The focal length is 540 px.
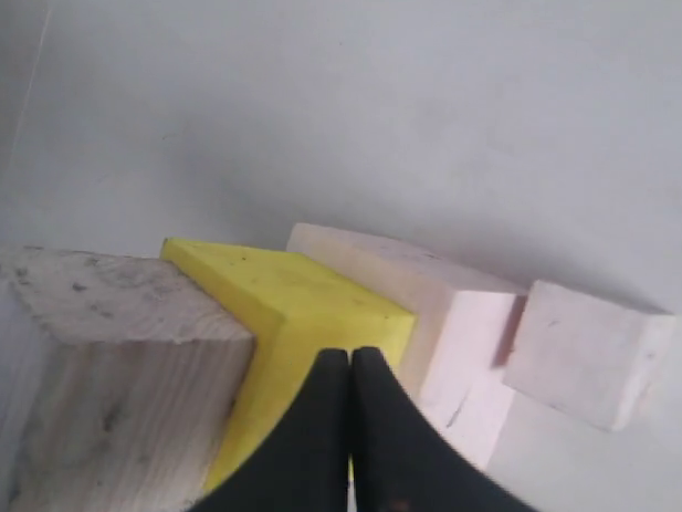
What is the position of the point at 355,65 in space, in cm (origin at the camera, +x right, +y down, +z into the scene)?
(0.8, -10.9, 31.0)

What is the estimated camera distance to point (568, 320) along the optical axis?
0.182 m

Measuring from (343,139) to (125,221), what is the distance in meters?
0.255

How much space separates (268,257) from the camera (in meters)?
0.183

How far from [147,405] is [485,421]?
0.474ft

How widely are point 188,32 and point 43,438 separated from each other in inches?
15.70

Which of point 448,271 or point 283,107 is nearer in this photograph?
point 448,271

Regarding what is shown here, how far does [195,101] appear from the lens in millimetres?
421

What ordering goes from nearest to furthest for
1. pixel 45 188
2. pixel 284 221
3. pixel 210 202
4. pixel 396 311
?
pixel 396 311 → pixel 284 221 → pixel 210 202 → pixel 45 188

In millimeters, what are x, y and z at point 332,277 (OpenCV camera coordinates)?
(-3, 7, 185)

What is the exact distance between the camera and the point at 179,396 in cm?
12.3

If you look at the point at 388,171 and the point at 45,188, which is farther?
the point at 45,188

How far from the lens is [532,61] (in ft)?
0.783

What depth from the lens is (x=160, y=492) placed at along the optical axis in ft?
0.439

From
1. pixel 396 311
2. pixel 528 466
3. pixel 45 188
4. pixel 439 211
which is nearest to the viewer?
pixel 396 311

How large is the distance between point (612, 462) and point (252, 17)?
0.341m

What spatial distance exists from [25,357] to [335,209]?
0.218 metres

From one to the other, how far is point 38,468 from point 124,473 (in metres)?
0.020

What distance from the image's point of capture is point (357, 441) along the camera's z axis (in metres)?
0.098

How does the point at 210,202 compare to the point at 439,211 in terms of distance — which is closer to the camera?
the point at 439,211

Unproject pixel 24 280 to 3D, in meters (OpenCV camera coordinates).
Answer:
(-0.068, 0.005, 0.118)

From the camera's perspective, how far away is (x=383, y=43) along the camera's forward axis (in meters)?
0.297

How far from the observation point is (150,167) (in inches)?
18.02
